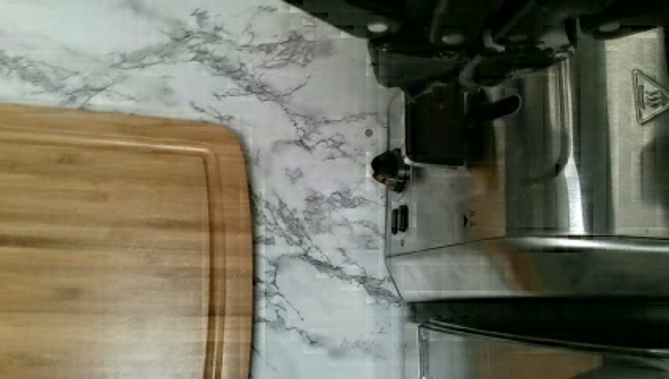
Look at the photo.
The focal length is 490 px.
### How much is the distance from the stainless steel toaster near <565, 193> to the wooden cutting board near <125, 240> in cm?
roughly 24.7cm

